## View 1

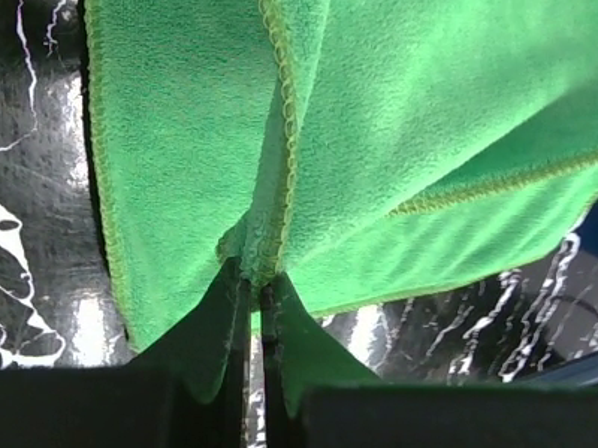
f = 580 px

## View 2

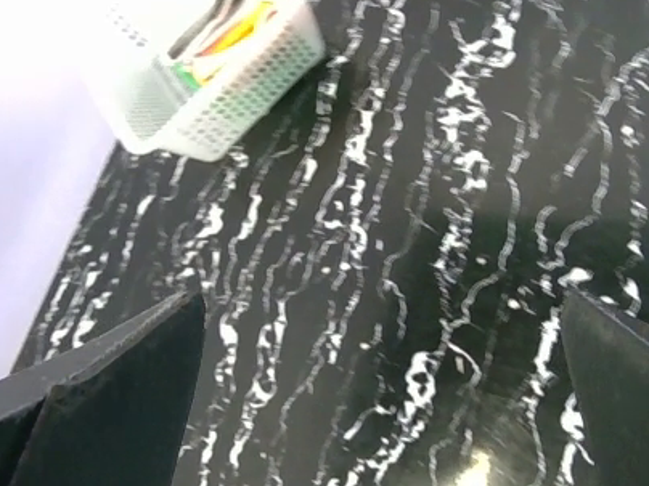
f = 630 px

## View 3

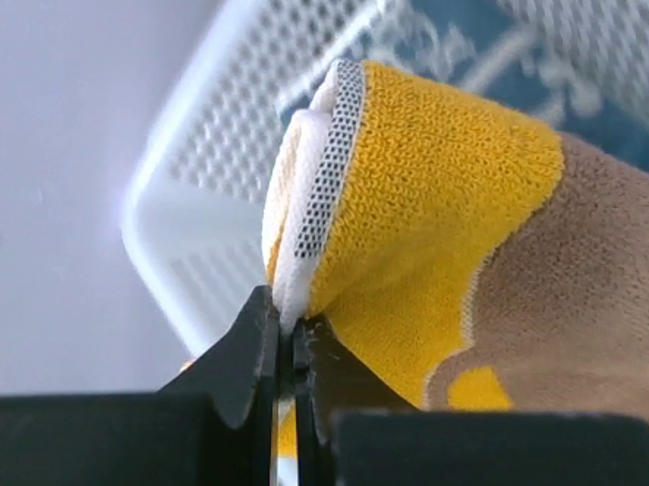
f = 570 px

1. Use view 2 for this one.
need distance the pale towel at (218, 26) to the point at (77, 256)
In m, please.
0.36 metres
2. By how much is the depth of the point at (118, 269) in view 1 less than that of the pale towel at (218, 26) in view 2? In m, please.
0.43 metres
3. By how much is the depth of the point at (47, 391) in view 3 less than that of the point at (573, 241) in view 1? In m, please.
0.08 metres
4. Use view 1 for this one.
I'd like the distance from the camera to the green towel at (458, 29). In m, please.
0.20 metres
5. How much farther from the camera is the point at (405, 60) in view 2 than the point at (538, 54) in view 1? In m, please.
0.43 metres
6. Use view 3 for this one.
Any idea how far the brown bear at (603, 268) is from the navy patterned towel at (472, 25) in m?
0.19 metres
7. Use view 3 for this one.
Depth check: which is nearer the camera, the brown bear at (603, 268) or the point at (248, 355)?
the point at (248, 355)
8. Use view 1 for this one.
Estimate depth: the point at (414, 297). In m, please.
0.35 metres
